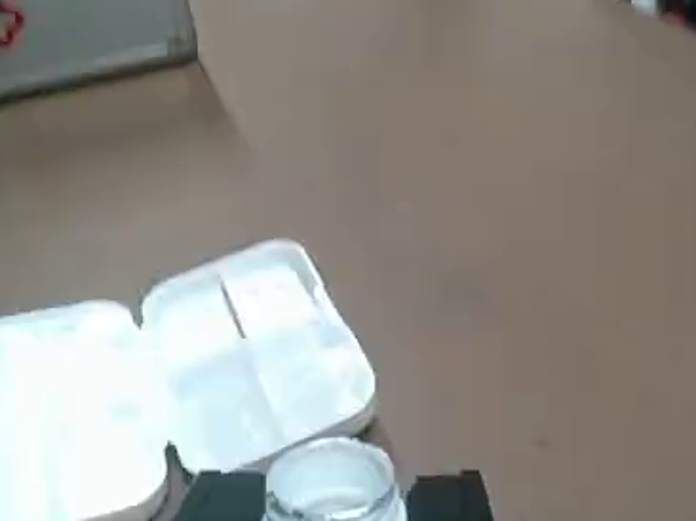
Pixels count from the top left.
From where this photo was taken, how far away is the spot at pixel (598, 459) in millimeters? Answer in a sentence.
Answer: The range from the camera to the spot at pixel (598, 459) is 262 mm.
How far is the spot at pixel (206, 423) from me, looking through this camera in millimeters? Answer in a sentence.
Answer: From the lens, the spot at pixel (206, 423) is about 270 mm away.
From the camera's point of view, how much farther is the spot at pixel (413, 324) than the spot at pixel (506, 506) in millimeters? Answer in a sentence.
Answer: Seen from the camera, the spot at pixel (413, 324) lies further off than the spot at pixel (506, 506) by about 73 mm.
What is the depth value of the spot at pixel (280, 337) in millimeters? Answer in a sentence.
Answer: The image puts the spot at pixel (280, 337) at a depth of 295 mm.
